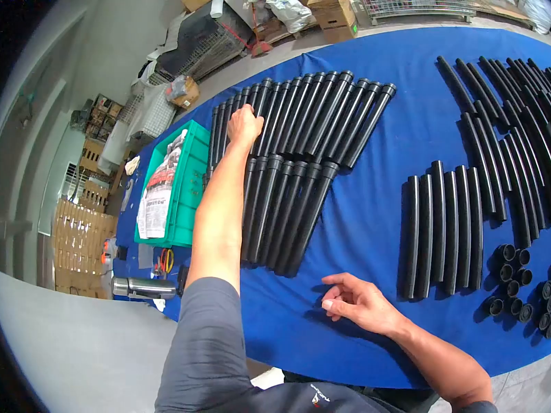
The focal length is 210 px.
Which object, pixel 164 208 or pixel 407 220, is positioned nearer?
pixel 407 220

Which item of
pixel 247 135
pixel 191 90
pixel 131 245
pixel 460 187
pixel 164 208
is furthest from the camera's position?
pixel 191 90

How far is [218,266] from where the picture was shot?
10.15 inches

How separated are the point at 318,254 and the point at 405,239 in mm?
173

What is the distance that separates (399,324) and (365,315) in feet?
0.197

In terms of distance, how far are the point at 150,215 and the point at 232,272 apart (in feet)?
1.497

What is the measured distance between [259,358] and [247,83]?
3.047 ft

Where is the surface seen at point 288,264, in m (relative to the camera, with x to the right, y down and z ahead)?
(0.026, 0.124, 0.435)

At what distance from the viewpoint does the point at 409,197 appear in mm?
328

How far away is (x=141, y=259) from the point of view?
2.798ft

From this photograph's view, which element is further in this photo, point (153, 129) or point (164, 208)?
point (153, 129)

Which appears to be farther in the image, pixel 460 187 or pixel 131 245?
pixel 131 245

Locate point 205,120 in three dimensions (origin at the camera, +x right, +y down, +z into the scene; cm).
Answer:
(-32.4, -38.8, 86.4)

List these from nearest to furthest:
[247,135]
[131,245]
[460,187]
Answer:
[460,187] → [247,135] → [131,245]

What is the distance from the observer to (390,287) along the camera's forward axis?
1.037ft

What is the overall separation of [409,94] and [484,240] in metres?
0.376

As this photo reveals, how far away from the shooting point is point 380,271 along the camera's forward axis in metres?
0.335

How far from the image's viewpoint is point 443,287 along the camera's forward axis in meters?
0.248

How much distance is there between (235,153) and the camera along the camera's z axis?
394mm

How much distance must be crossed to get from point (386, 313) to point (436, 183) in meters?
0.246

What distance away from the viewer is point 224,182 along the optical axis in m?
0.349

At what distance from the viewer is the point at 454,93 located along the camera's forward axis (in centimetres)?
30.4

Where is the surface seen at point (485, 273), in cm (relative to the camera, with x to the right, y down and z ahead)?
(35.8, 11.8, 21.0)
